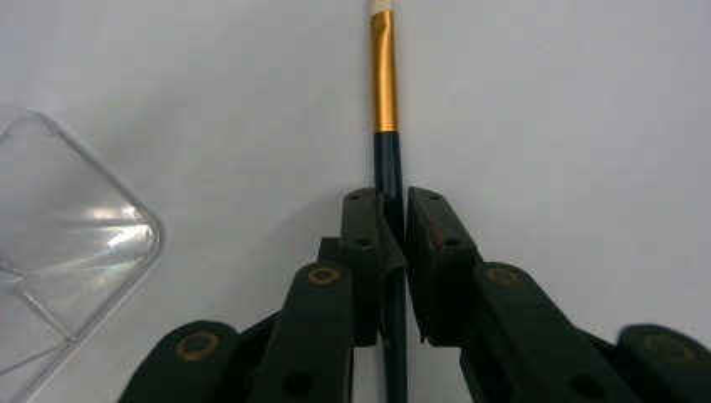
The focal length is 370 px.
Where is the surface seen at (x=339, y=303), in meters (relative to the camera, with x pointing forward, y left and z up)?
(0.061, 0.003, -0.017)

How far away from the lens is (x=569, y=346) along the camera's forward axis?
51 mm

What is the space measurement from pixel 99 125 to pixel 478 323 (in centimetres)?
12.1

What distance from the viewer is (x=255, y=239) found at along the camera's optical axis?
11.1cm

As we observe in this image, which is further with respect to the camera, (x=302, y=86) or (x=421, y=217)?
(x=302, y=86)

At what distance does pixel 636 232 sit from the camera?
0.364 ft

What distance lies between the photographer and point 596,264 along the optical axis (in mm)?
111

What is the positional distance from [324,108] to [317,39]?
22 mm

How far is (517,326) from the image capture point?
2.19 inches

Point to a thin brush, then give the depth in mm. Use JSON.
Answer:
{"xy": [386, 83], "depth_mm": 107}

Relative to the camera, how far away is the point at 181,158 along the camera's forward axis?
0.112 metres

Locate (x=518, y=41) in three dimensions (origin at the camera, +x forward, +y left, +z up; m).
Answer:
(0.113, -0.051, 0.050)

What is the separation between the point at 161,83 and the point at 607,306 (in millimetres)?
154

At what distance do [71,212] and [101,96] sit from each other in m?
0.037

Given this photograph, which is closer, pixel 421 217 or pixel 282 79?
pixel 421 217

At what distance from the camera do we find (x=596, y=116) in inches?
4.43

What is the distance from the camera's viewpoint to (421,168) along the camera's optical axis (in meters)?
0.112

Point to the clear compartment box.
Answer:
[59,252]
